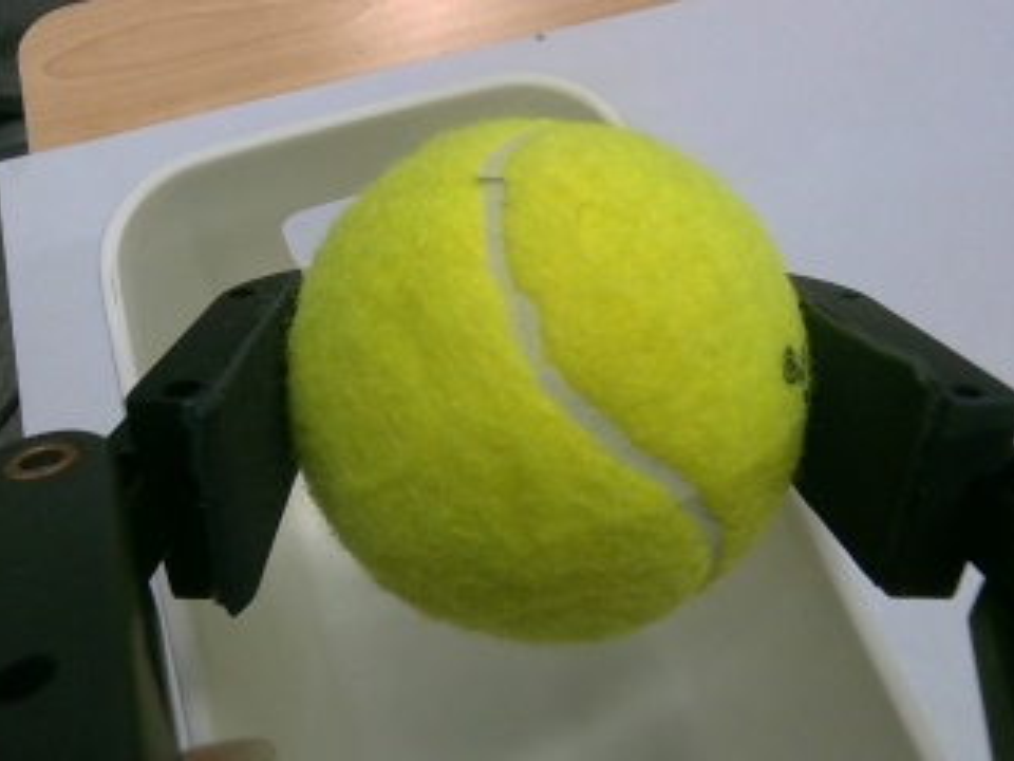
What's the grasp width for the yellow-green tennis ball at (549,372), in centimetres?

The width of the yellow-green tennis ball at (549,372) is 6.5 cm.

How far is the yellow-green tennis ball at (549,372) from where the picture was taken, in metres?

Relative to the camera, the yellow-green tennis ball at (549,372) sits at a depth of 0.072 m.

